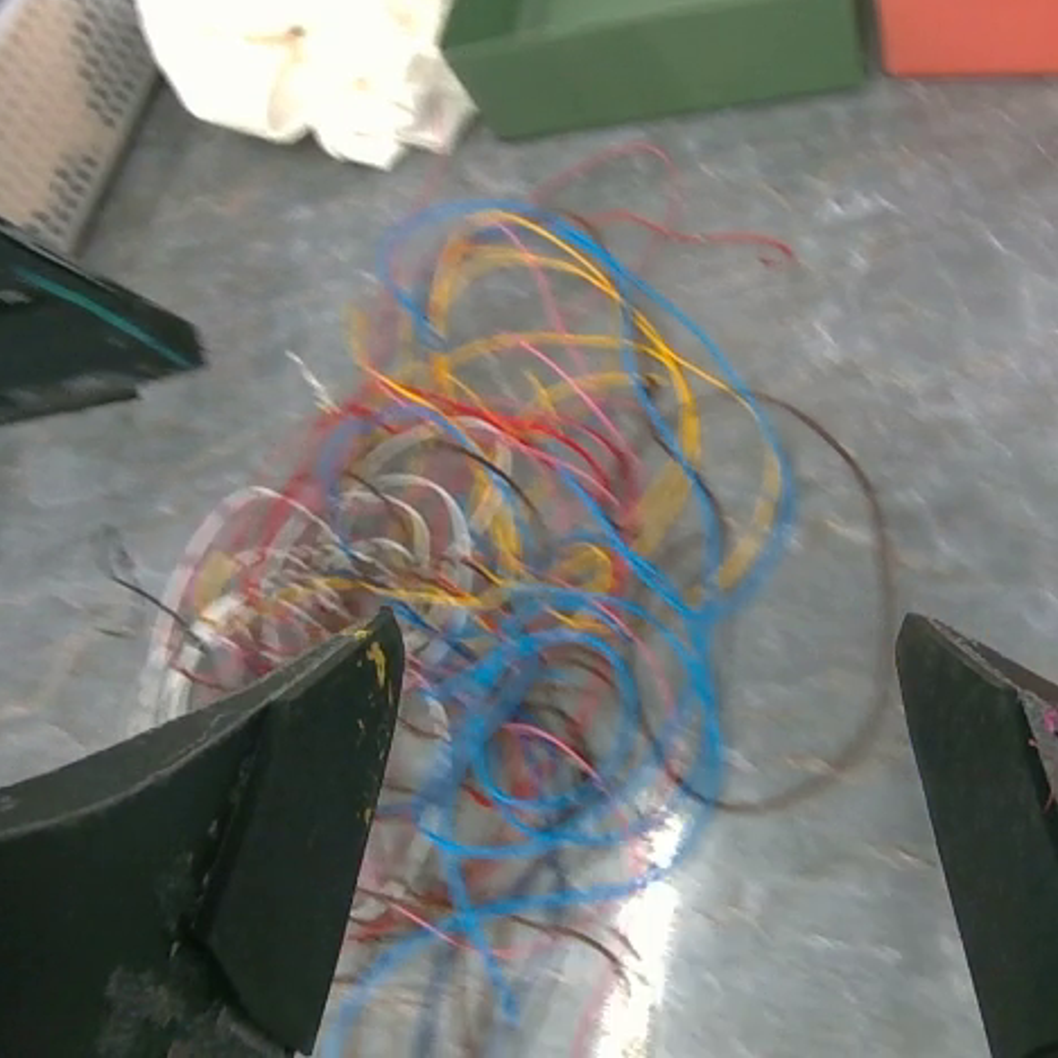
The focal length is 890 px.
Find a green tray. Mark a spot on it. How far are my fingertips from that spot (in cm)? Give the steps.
Where the fingertips would meet: pixel (648, 641), depth ≈ 14.9 cm
Green tray: pixel (552, 50), depth ≈ 40.1 cm
Forward = object depth − fingertip depth = 40.1 − 14.9 = 25.2 cm
Right of the fingertips ≈ -4.7 cm
Down from the fingertips ≈ -23.4 cm
Total distance = √(forward² + right² + down²) = √(25.2² + (-4.7)² + (-23.4)²) = 34.7 cm
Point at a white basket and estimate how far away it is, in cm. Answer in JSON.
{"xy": [48, 73], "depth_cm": 50.6}
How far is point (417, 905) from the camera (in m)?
0.32
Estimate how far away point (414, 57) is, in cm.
44.5
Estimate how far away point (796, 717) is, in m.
0.31
